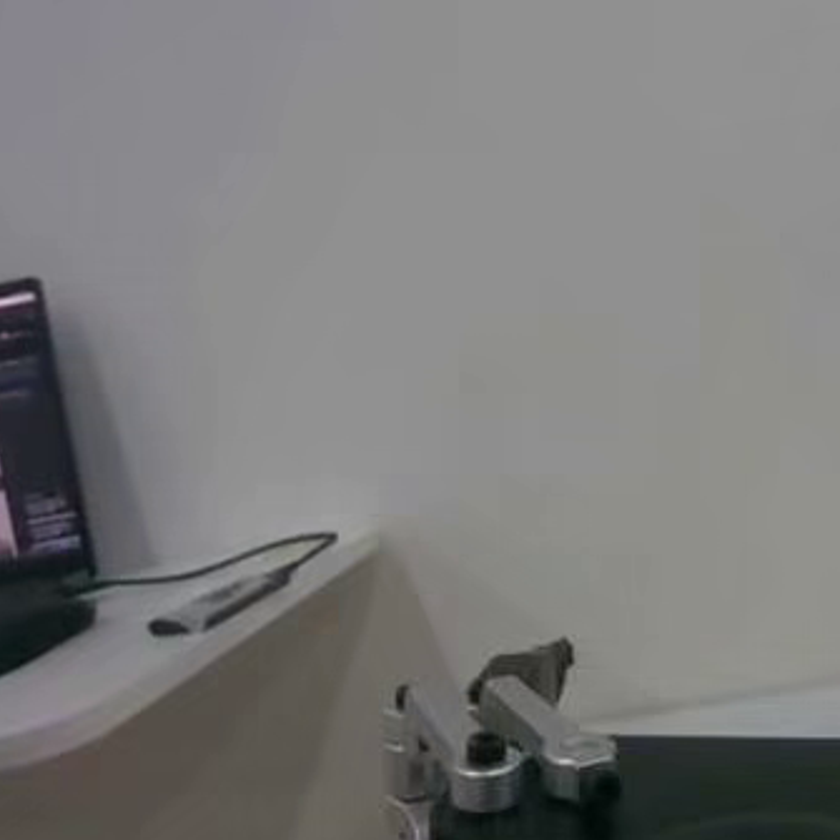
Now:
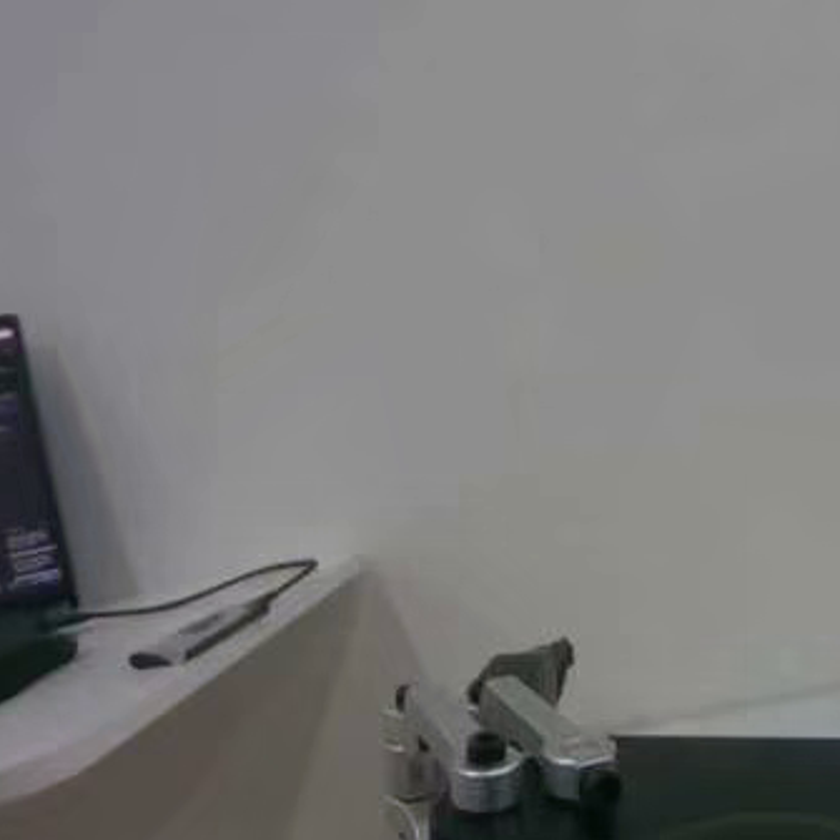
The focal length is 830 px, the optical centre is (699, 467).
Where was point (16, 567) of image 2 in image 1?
[35, 534]
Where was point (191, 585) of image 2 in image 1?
[209, 555]
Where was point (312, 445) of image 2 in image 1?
[332, 416]
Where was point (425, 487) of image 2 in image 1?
[445, 461]
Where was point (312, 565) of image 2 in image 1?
[332, 538]
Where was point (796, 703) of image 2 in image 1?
[818, 688]
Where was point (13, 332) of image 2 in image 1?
[35, 296]
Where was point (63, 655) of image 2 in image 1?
[82, 621]
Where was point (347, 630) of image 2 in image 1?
[364, 604]
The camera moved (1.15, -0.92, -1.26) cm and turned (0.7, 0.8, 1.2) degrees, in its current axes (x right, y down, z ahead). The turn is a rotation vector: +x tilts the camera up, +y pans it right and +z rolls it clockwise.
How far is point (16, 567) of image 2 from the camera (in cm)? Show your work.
In image 1: (35, 534)
Lens distortion: too large to triangulate
Estimated depth: about 67.5 cm
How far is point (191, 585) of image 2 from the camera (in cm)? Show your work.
In image 1: (209, 555)
Lens distortion: small
Without the rotation = (209, 555) rotated by (-0.7, -0.8, -1.2) degrees = (195, 577)
Parallax in y = 577 - 585 = -8 px, too small to triangulate
Estimated depth: about 70.5 cm
